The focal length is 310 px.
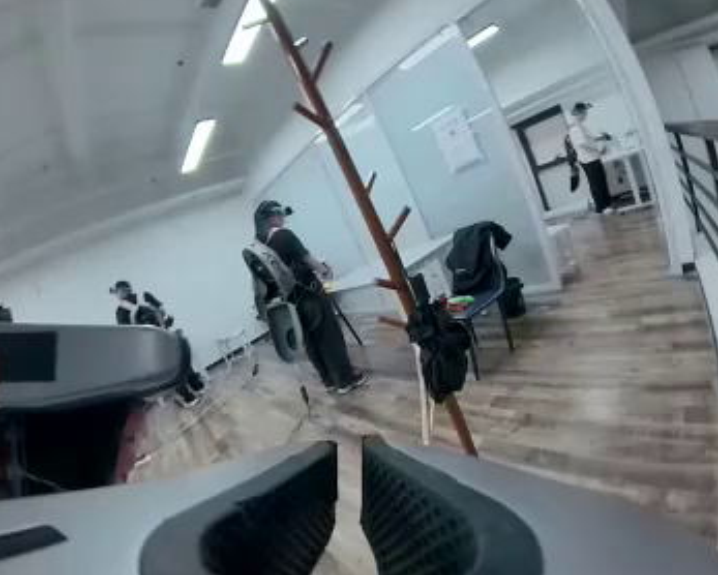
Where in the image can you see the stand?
[354,166]

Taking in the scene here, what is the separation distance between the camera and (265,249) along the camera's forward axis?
90.74 inches

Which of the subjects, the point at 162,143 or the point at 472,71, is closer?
the point at 472,71

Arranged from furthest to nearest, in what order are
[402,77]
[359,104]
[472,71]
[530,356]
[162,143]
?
1. [162,143]
2. [359,104]
3. [402,77]
4. [472,71]
5. [530,356]

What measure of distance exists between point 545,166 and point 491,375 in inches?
202.57

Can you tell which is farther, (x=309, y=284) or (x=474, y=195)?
(x=474, y=195)

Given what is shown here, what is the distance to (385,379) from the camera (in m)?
2.512

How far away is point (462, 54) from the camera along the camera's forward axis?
7.612ft

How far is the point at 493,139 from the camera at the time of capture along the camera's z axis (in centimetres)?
249.2

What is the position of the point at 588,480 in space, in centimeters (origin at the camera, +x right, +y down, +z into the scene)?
(89.4, 75.2, 95.8)

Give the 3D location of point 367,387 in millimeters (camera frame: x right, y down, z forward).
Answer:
(71, 822, 2504)

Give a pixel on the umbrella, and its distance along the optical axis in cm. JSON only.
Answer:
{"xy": [447, 346], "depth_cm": 66.5}

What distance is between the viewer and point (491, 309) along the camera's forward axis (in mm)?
2899

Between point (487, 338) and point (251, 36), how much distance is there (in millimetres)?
3206

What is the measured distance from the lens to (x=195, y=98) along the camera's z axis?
3651 millimetres

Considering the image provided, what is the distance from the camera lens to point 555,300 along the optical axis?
8.113ft

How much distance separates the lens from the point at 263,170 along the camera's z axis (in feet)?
16.846

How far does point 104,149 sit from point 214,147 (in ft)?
5.981

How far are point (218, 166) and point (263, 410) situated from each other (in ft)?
14.694
